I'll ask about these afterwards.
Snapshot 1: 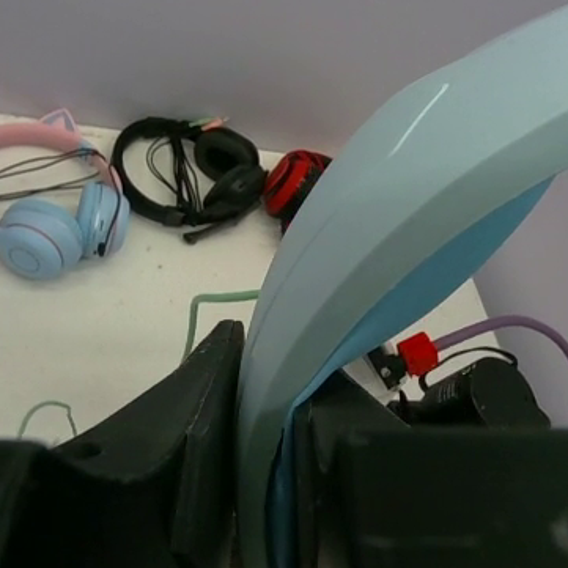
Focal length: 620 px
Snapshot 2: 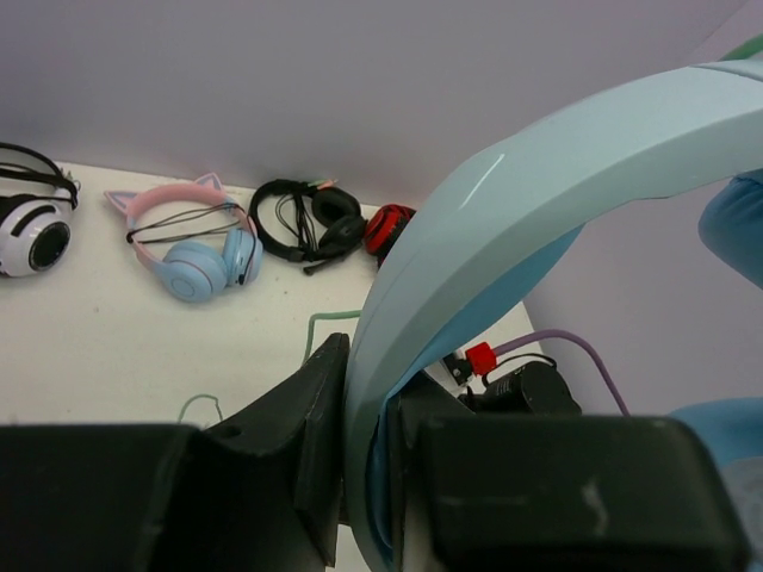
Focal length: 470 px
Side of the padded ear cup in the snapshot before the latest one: left.
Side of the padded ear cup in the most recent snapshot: left.
